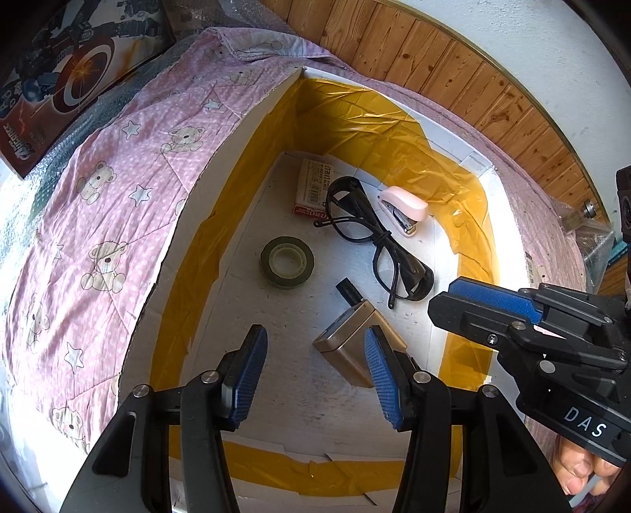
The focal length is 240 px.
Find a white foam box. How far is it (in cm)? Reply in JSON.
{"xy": [221, 166], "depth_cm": 11.4}
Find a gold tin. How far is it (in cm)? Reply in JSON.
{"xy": [347, 347], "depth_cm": 15.5}
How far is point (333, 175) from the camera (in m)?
0.254
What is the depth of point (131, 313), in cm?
16.4
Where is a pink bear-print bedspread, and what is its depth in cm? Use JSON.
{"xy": [118, 177], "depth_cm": 20.0}
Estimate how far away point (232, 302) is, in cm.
19.0
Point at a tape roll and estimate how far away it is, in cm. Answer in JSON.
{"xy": [287, 262], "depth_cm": 21.1}
